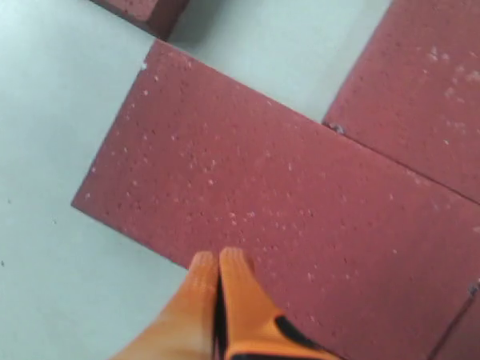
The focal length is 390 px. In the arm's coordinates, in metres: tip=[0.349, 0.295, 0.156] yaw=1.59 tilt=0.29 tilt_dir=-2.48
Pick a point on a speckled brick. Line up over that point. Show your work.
Speckled brick: at (288, 208)
Spot straight below the gripper: (253, 203)
Gap right in the picture ≈ 0.021 m
Gap up in the picture ≈ -0.002 m
Picture right, in the arm's axes = (cos(yaw), sin(yaw)) = (cos(1.59), sin(1.59)) = (-0.019, 1.000)
Picture up, in the arm's axes = (-sin(yaw), cos(yaw)) = (-1.000, -0.019)
Move = gap right × picture right + gap up × picture up = 0.021 × (-0.019, 1.000) + (-0.002) × (-1.000, -0.019) = (0.002, 0.021) m
Target = tip + move = (0.349, 0.295) + (0.002, 0.021) = (0.351, 0.316) m
Length of the move = √(0.002² + 0.021²) = 0.021 m
Lined up to begin with (within 0.02 m)? 0.021 ≥ 0.02, so no
